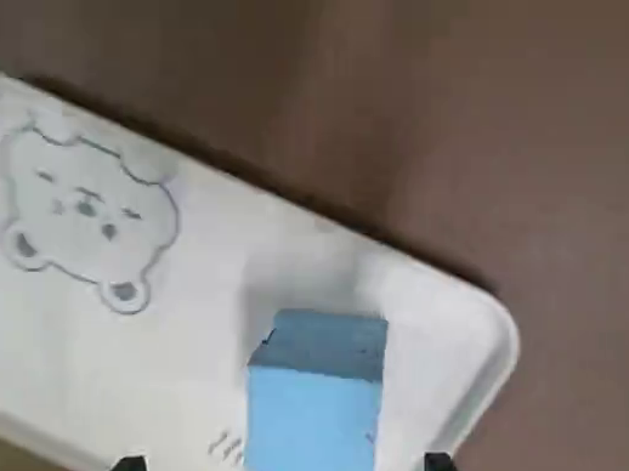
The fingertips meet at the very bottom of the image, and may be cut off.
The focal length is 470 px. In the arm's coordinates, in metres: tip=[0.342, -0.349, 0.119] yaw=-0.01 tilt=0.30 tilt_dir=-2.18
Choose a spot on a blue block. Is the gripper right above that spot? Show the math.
Blue block: at (311, 421)
Spot straight below the gripper: (318, 373)
Gap right in the picture ≈ -0.003 m
Gap up in the picture ≈ -0.022 m
Picture right, in the arm's axes = (cos(yaw), sin(yaw)) = (cos(-0.01), sin(-0.01)) = (1.000, -0.010)
Picture up, in the arm's axes = (-sin(yaw), cos(yaw)) = (0.010, 1.000)
Move = gap right × picture right + gap up × picture up = -0.003 × (1.000, -0.010) + (-0.022) × (0.010, 1.000) = (-0.003, -0.022) m
New position = tip + move = (0.342, -0.349) + (-0.003, -0.022) = (0.339, -0.371) m
Length of the move = √((-0.003)² + (-0.022)²) = 0.022 m
Lined up (within 0.02 m)? 0.022 ≥ 0.02, so no
